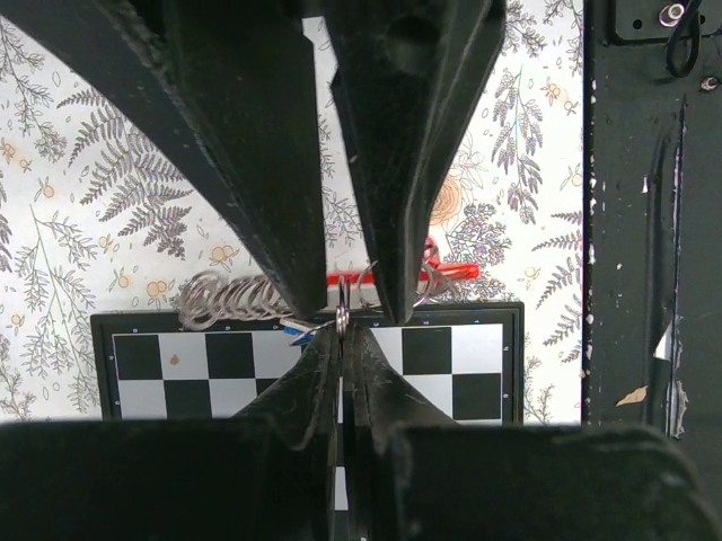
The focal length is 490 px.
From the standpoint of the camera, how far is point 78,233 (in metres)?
0.37

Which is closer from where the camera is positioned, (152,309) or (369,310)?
(369,310)

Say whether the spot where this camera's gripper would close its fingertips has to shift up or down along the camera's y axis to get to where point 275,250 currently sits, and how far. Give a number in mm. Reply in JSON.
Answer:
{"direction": "up", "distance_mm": 25}

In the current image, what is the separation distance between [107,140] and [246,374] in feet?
0.67

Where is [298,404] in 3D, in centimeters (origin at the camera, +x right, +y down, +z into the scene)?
(-1.1, 2.3, 8.3)

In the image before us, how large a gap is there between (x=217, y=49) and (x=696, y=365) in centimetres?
40.4

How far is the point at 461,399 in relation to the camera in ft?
1.15

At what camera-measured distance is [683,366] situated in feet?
1.18

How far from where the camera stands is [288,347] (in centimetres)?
35.2

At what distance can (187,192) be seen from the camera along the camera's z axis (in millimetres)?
360

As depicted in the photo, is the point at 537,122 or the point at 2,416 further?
the point at 2,416

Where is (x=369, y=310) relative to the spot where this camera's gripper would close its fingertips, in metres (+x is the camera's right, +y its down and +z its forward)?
(0.010, 0.008, 0.199)

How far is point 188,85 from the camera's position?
76 millimetres

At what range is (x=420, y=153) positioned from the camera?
0.275 ft

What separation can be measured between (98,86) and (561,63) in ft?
1.10

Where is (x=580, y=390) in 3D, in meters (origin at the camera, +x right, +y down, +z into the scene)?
(0.166, 0.091, 0.368)

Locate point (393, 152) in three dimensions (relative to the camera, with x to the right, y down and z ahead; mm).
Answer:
(5, -20, 83)

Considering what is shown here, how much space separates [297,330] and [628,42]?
0.993 ft

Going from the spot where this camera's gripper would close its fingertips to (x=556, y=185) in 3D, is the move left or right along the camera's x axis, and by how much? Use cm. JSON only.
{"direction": "right", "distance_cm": 14.4}

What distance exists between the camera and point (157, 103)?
7.9 cm

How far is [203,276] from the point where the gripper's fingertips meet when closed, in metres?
0.25

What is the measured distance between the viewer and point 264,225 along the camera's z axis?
103mm

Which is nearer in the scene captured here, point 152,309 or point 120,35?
point 120,35

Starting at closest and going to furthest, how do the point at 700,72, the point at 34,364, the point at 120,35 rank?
the point at 120,35 < the point at 700,72 < the point at 34,364

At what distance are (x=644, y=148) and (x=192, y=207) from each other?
0.33 metres

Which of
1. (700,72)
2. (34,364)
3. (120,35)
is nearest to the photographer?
(120,35)

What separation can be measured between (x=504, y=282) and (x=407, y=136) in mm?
298
